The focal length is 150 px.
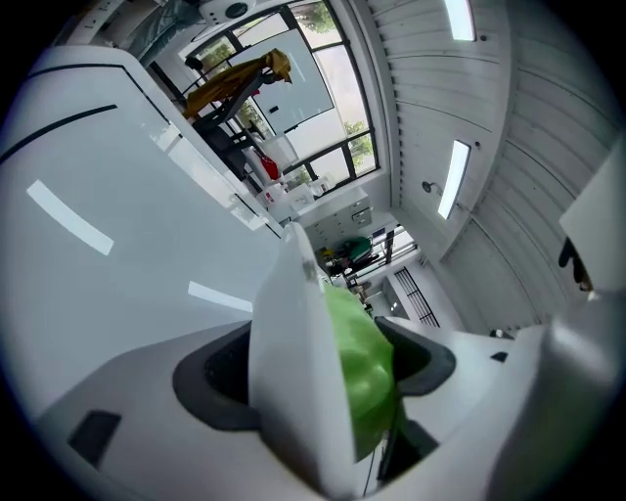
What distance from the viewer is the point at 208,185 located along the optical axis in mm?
175

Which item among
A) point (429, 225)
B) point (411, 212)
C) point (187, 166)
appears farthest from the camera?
point (411, 212)

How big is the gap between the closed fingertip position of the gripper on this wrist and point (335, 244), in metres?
3.967

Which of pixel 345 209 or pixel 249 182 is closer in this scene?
pixel 249 182

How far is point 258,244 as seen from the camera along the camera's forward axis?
0.821 ft

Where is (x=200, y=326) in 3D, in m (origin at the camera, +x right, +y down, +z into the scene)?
(-0.110, 0.073, 0.112)

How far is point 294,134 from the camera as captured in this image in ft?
6.967

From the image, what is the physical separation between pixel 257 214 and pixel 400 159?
3477 millimetres

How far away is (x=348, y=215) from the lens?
9.996ft

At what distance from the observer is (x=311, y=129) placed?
2.126 m

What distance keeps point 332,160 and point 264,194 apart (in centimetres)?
152.9

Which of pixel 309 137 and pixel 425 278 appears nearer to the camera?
pixel 309 137

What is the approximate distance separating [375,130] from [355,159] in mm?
719

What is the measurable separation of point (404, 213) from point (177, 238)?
4.327 m

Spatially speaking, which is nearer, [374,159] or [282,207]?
[282,207]

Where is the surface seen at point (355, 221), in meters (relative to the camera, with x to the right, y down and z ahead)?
(0.925, -0.662, 3.246)

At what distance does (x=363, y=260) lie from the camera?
4.278m

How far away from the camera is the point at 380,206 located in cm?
364.6

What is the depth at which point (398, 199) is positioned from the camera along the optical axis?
11.380 feet

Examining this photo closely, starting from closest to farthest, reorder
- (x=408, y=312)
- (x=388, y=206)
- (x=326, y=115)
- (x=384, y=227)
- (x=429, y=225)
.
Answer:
(x=326, y=115)
(x=429, y=225)
(x=388, y=206)
(x=384, y=227)
(x=408, y=312)

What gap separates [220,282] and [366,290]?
636.3 cm

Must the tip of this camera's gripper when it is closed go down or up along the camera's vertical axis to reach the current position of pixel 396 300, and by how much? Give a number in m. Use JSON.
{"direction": "down", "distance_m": 1.916}

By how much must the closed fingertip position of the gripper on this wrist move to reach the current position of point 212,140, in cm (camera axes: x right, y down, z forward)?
(-74.0, -84.7, 67.5)

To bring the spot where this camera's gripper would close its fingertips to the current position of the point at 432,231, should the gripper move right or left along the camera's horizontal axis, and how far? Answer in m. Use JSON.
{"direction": "right", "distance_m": 2.577}

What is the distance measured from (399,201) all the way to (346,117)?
2.464 m

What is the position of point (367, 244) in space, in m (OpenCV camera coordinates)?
(1.471, -0.186, 3.997)

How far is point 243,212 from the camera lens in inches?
9.21
